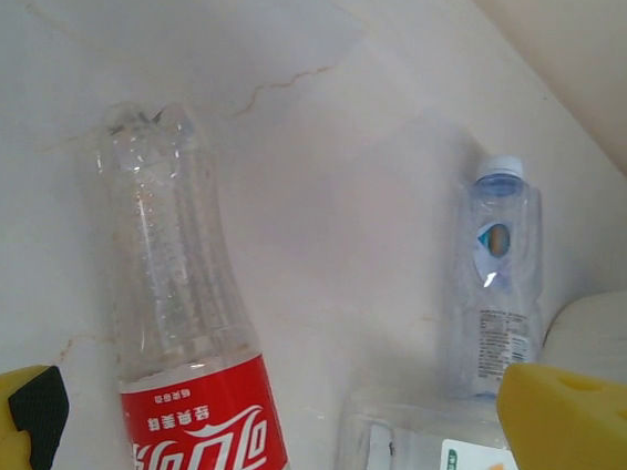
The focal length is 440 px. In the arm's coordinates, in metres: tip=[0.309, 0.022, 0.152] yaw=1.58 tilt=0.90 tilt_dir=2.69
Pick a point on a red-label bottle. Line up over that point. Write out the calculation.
Red-label bottle: pixel (184, 325)
Where the gripper would land: (176, 381)
Error right in the image ≈ 0.003 m
Error up in the image ≈ 0.021 m
Image right, in the arm's axes = (cos(yaw), sin(yaw)) = (cos(1.58), sin(1.58)) = (-0.009, 1.000)
Image up, in the arm's axes = (-sin(yaw), cos(yaw)) = (-1.000, -0.009)
Move = error right · image right + error up · image up = 0.003 · (-0.009, 1.000) + 0.021 · (-1.000, -0.009) = (-0.021, 0.003) m
Target = tip + move = (0.309, 0.022) + (-0.021, 0.003) = (0.288, 0.025) m
Distance to move = √((-0.021)² + 0.003²) = 0.021 m
Already lined up (within 0.02 m)? 0.021 ≥ 0.02, so no
